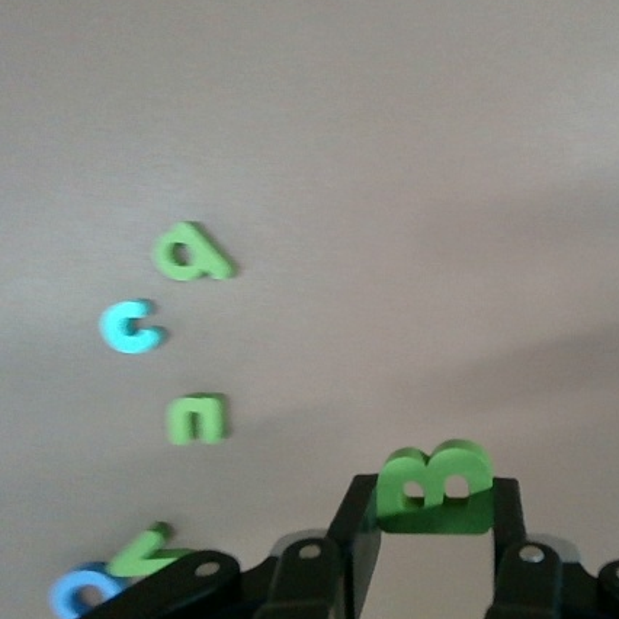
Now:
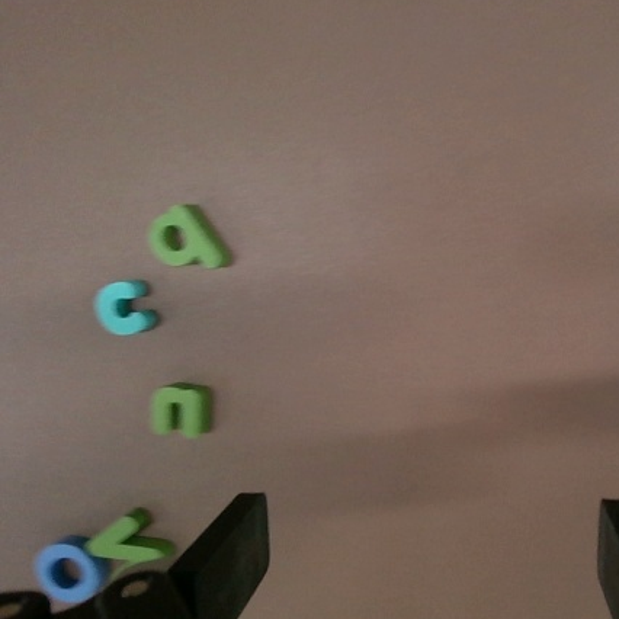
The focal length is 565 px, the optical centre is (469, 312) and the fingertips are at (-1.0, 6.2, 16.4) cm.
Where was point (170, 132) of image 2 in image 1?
[167, 154]
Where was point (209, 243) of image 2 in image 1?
[217, 256]
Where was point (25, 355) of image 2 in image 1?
[25, 385]
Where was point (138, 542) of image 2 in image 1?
[162, 555]
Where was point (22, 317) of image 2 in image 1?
[20, 347]
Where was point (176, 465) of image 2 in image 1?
[195, 474]
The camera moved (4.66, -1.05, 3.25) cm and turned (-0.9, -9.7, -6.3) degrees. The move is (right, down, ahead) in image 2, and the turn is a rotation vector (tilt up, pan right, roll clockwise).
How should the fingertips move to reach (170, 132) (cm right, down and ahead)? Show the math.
Same point in image 1: (167, 154)
Lens distortion: small
Without the rotation = (167, 154) rotated by (0.9, 9.7, 6.3) degrees = (297, 130)
Parallax in x = 297 - 170 = 127 px
Pixels from centre = 297 - 469 = -172 px
Depth = (focal length * move right - pixels from centre * move ahead) / parallax = (565 * 4.66 - (-172) * 3.25) / 127 = (2632.9 - (-559)) / 127 = 3191.9 / 127 = 25.1 cm
Right of the camera ~ -13.4 cm
Down from the camera ~ -8.1 cm
From the fingertips = (right, down, depth) - fingertips = (-13.4, -8.1, 25.1) - (-1.0, 6.2, 16.4) = (-12.4, -14.3, 8.7) cm
If I closed now, would that point be between the fingertips? no
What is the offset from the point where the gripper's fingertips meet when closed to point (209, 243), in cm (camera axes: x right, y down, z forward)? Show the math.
Same point in image 1: (217, 256)
Lens distortion: small
Without the rotation = (217, 256) rotated by (0.9, 9.7, 6.3) degrees = (332, 230)
Parallax in x = 332 - 209 = 123 px
Pixels from centre = 332 - 469 = -137 px
Depth = (focal length * move right - pixels from centre * move ahead) / parallax = (565 * 4.66 - (-137) * 3.25) / 123 = (2632.9 - (-445.25)) / 123 = 3078.15 / 123 = 25.0 cm
Right of the camera = (x - centre x) * depth / focal length = (209 - 469) * 25.0 / 565 = -11.5 cm
Down from the camera = (y - centre y) * depth / focal length = (243 - 312) * 25.0 / 565 = -3.1 cm
From the fingertips = (right, down, depth) - fingertips = (-11.5, -3.1, 25.0) - (-1.0, 6.2, 16.4) = (-10.5, -9.3, 8.6) cm
If I closed now, would that point be between the fingertips? no
